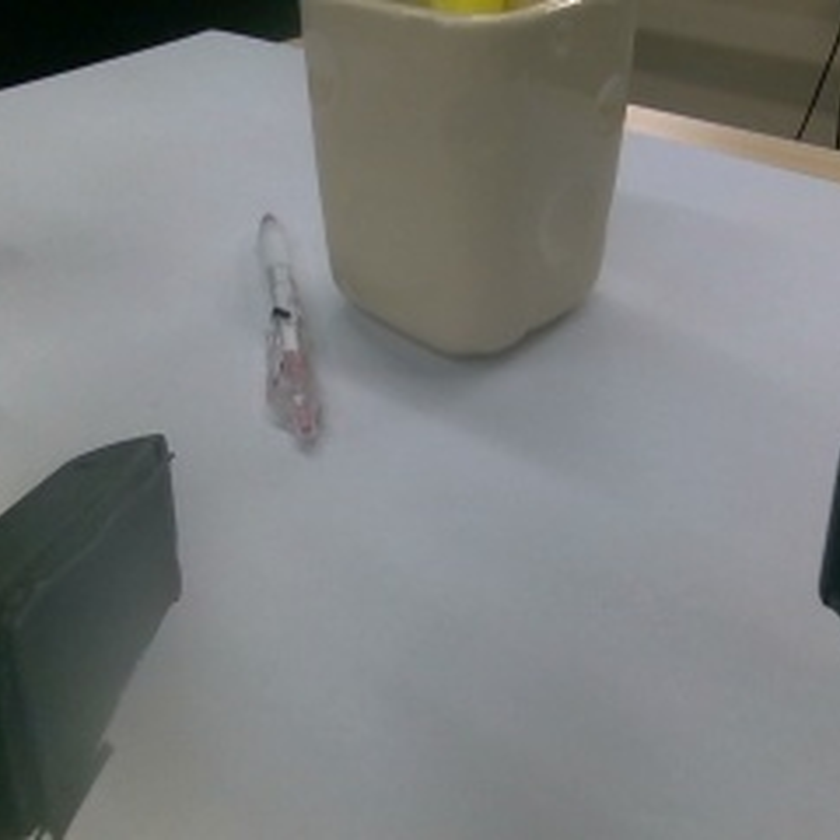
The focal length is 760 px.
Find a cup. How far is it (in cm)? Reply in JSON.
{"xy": [470, 166], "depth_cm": 20.6}
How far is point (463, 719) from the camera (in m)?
0.161
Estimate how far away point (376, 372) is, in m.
0.254
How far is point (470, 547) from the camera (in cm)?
19.7
